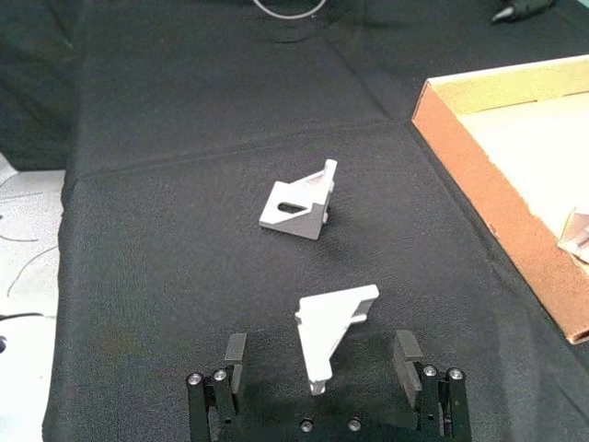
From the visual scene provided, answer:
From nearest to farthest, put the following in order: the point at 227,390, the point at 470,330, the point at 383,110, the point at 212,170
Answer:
the point at 227,390 < the point at 470,330 < the point at 212,170 < the point at 383,110

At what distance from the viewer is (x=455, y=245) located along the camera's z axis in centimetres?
24.2

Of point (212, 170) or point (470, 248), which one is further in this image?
point (212, 170)

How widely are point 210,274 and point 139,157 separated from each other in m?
0.11

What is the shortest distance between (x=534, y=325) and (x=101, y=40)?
42.8 centimetres

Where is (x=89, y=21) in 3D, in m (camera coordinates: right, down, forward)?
(-0.206, -0.203, 0.363)

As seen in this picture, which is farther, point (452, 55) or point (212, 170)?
point (452, 55)

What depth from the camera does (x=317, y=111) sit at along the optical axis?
309 millimetres

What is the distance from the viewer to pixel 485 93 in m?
0.30

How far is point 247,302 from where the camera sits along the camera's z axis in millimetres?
211

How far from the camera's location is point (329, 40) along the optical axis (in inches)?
14.69

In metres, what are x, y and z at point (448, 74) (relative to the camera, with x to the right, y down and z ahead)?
(0.153, -0.146, 0.356)

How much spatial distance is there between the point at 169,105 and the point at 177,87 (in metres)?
0.02

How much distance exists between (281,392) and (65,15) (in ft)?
3.35

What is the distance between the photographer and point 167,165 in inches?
10.44

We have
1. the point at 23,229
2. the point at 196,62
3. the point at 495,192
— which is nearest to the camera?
the point at 495,192

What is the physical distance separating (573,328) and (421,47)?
0.988 ft

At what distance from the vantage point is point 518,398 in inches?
7.51

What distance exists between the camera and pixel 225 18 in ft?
1.26

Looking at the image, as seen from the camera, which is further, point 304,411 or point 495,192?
point 495,192

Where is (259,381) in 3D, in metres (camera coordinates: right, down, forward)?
(-0.018, 0.083, 0.188)

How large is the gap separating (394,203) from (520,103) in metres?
0.18

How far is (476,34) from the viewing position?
0.40m
